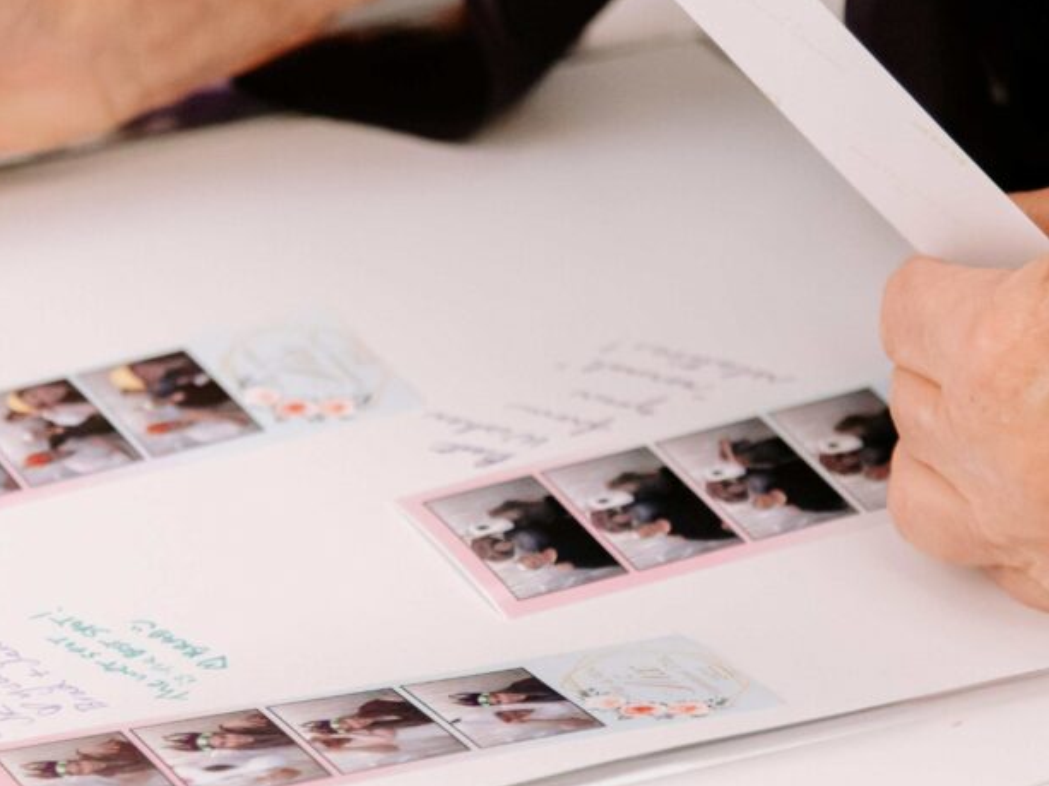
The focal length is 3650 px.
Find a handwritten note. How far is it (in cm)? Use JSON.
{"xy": [591, 401], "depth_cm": 74.6}
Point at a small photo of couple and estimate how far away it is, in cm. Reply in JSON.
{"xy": [368, 730], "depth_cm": 64.3}
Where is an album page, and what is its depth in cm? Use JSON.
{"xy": [307, 463], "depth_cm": 72.2}
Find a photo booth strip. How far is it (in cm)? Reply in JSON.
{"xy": [348, 737], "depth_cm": 64.1}
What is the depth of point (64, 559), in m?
0.693
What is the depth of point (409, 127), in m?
0.857
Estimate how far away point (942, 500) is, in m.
0.684
